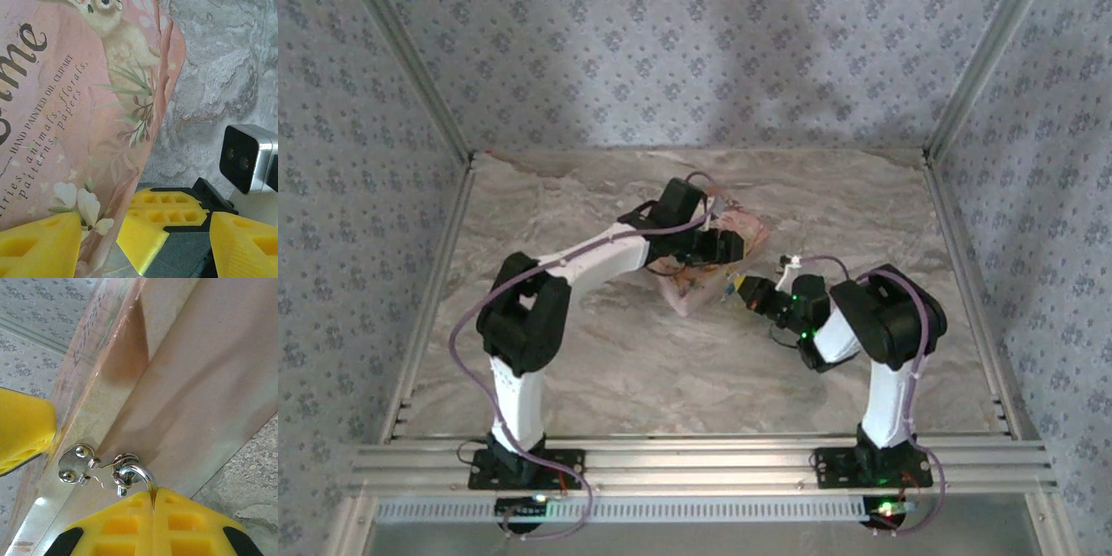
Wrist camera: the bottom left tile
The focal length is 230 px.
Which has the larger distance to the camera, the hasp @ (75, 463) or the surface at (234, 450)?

The surface at (234, 450).

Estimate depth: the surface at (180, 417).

Roughly 9 centimeters.

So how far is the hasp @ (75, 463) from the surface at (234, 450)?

Roughly 8 centimeters.

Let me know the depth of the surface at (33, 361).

Roughly 75 centimeters.

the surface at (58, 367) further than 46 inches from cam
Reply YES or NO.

NO.

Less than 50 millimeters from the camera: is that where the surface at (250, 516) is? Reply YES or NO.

NO.

